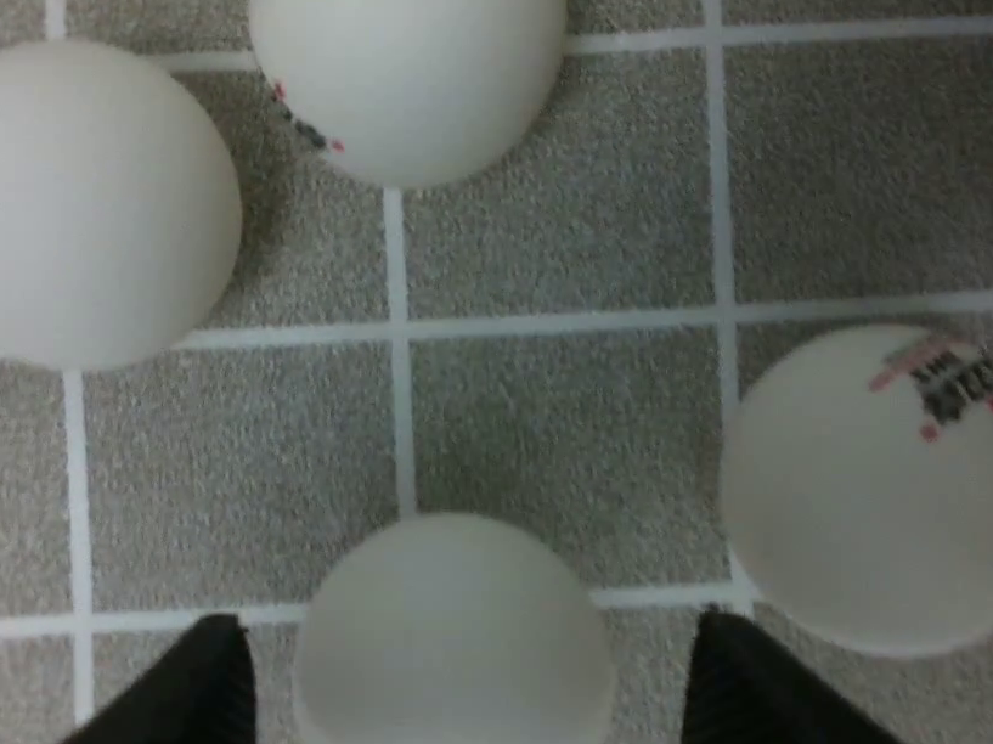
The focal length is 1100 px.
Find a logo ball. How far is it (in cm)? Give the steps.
Position in the image: (893, 490)
Edge pixels: (892, 323), (892, 658)
Size in the image = 658 - 323 = 335 px
True size ≈ 3.9 cm
Depth = focal length · true size / size in the image = 1100 · 3.9 / 335 = 12.8 cm
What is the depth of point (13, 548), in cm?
15.8
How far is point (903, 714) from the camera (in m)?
0.158
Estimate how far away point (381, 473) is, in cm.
15.9
